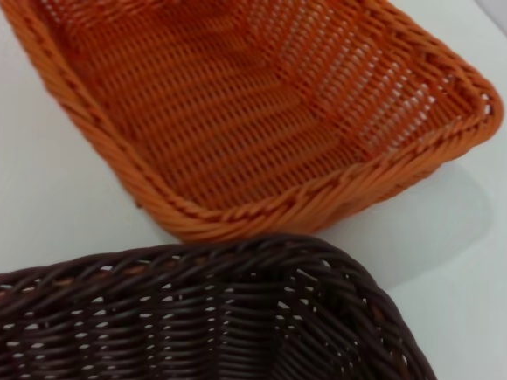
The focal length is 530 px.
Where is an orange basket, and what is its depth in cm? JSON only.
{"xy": [246, 117], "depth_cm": 35.8}
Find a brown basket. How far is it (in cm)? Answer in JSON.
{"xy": [273, 327], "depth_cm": 22.3}
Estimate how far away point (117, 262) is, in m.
0.184
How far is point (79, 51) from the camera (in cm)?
37.4
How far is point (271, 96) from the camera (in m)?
0.376
